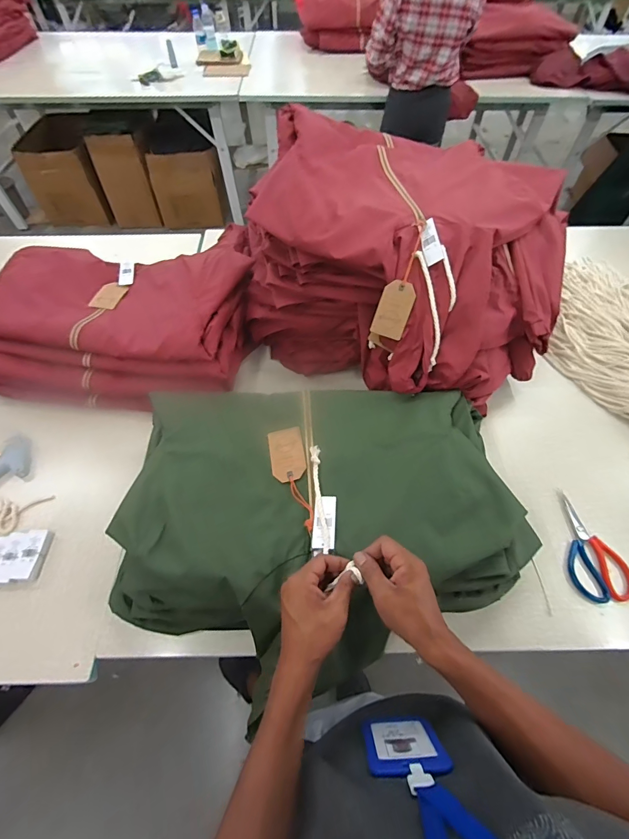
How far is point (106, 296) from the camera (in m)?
0.855
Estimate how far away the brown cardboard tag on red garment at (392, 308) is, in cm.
69.2
